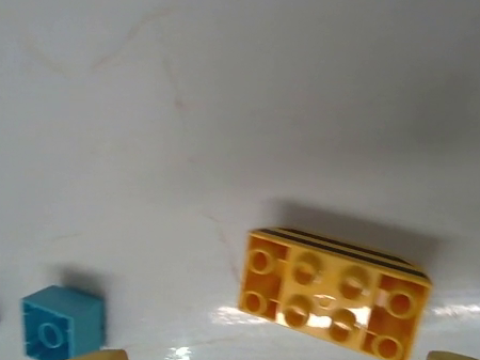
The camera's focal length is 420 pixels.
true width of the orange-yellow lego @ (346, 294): 3.5 cm
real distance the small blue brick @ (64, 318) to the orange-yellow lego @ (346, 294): 13.6 cm
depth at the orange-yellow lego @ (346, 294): 13.8 cm
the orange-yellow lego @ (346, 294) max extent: 6.0 cm
